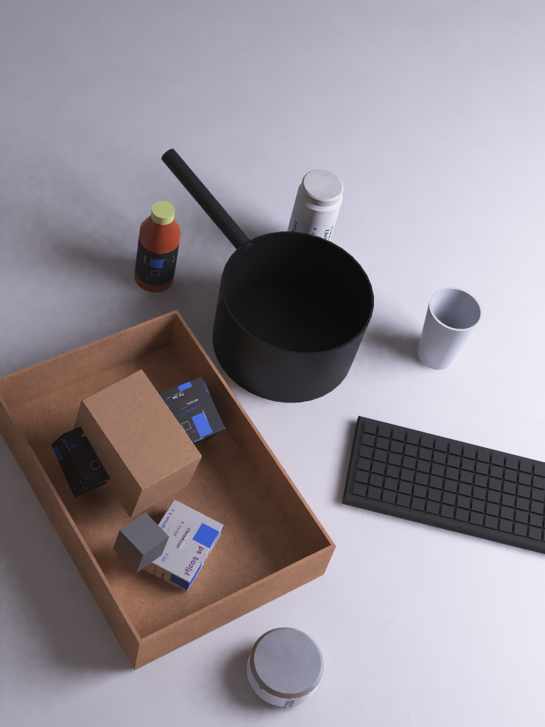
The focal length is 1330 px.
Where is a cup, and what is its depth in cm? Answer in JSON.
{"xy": [453, 315], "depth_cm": 179.7}
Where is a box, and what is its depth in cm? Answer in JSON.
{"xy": [138, 442], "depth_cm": 151.2}
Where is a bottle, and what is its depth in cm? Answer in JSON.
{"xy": [157, 248], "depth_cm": 173.7}
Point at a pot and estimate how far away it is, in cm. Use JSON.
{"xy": [283, 306], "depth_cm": 182.9}
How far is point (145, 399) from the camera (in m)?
1.539
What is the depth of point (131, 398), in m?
1.535
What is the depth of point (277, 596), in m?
1.574
